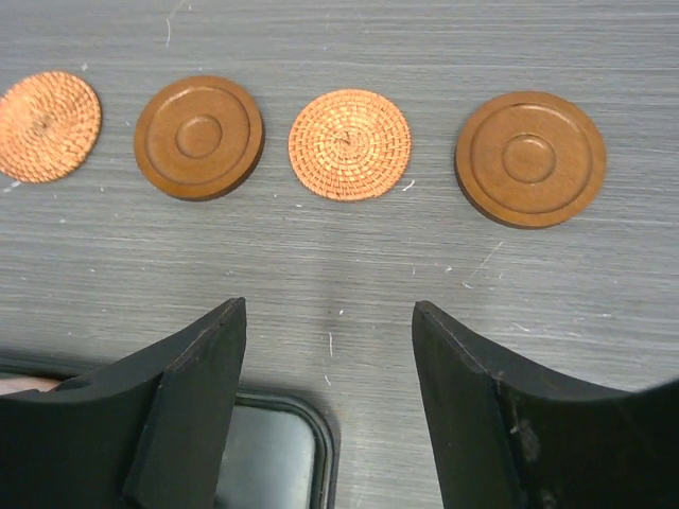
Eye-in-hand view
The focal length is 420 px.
the spot at column 644, row 373 further from lens than the spot at column 114, row 228
(Y/N)
N.
How much farther from the viewer is the spot at column 23, row 36 than the spot at column 259, row 141?
0.057 m.
What depth does the camera see the spot at column 437, row 242 at?
0.318 m.
What's the depth of the spot at column 349, row 91 in this frame?
0.344 m.
How far away does the spot at column 20, row 362 sit from the point where this was shot?
0.307 m.
